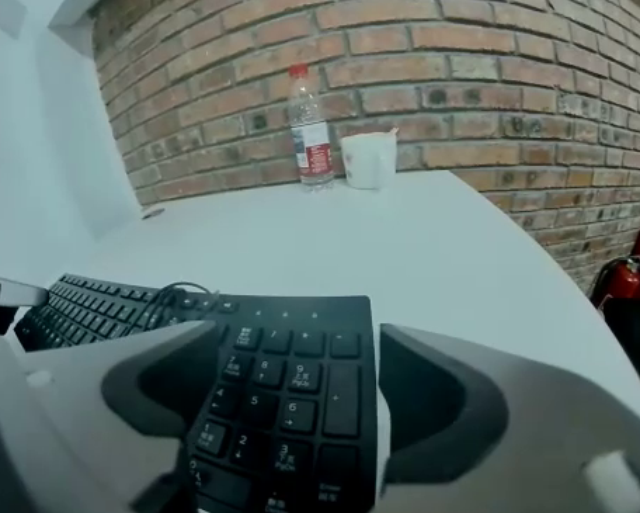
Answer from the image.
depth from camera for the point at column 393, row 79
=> 0.307 m
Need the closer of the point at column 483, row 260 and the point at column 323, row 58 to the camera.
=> the point at column 483, row 260
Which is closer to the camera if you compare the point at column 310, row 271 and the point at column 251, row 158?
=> the point at column 310, row 271
